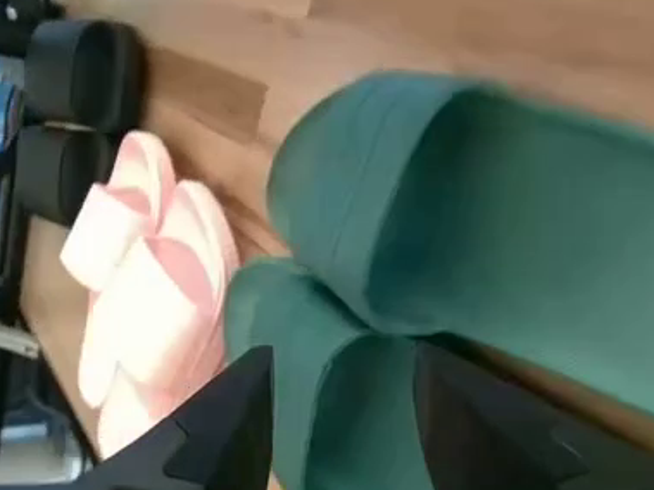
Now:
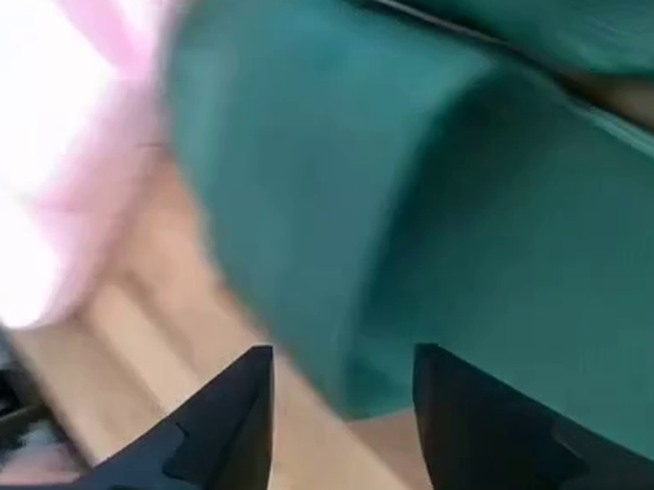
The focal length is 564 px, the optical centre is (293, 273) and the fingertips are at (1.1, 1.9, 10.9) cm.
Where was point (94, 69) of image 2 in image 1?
[183, 307]
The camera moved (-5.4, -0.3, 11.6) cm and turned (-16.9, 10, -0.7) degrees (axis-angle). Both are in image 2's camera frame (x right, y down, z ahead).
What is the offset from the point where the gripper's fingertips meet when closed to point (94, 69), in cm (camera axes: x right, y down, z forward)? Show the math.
Same point in image 1: (183, 307)
Lens distortion: small
With the camera's turn undone = (183, 307) rotated by (16.9, -10, 0.7) degrees = (71, 133)
Disparity in y = 133 - 69 = 64 px
Pixels from centre = 133 - 273 = -140 px
Depth = (focal length * move down - pixels from centre * move ahead) / disparity = (564 * (-0.3) - (-140) * 11.6) / 64 = (-169.2 - (-1624)) / 64 = 1454.8 / 64 = 22.7 cm
Right of the camera = (x - centre x) * depth / focal length = (94 - 293) * 22.7 / 564 = -8.0 cm
Down from the camera = (y - centre y) * depth / focal length = (69 - 273) * 22.7 / 564 = -8.2 cm
From the fingertips = (right, down, depth) - fingertips = (-8.0, -8.2, 22.7) - (1.1, 1.9, 10.9) = (-9.1, -10.1, 11.8) cm
Between the fingers? no
